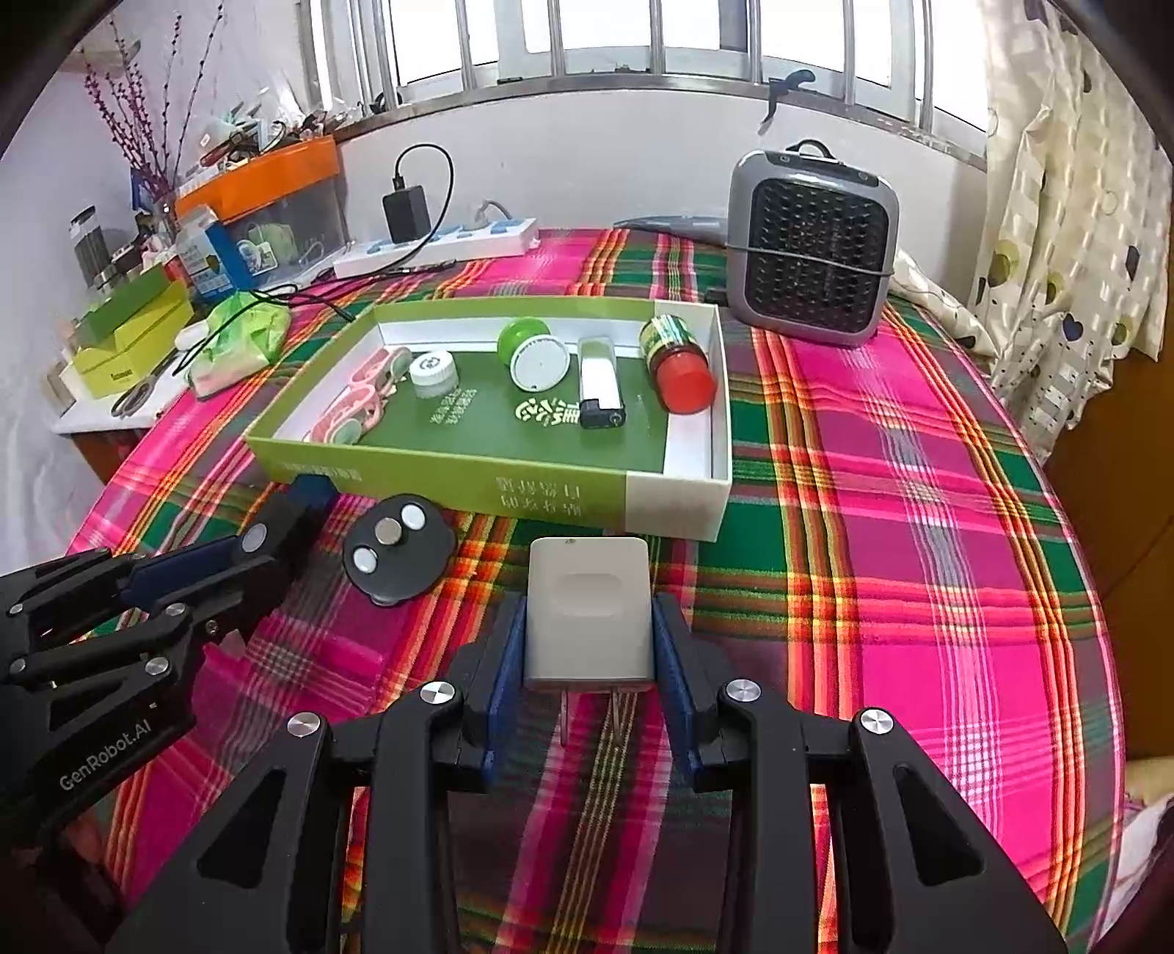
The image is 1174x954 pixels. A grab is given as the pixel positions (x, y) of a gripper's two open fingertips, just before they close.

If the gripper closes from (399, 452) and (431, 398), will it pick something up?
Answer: No

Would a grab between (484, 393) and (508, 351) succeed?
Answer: No

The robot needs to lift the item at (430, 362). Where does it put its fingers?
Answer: [[400, 398], [475, 372]]

